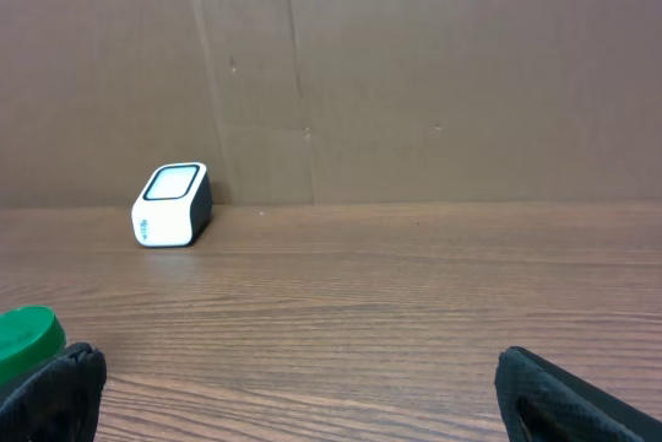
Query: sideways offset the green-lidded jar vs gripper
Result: 0.21 m to the left
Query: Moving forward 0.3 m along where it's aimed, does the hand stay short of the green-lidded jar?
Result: no
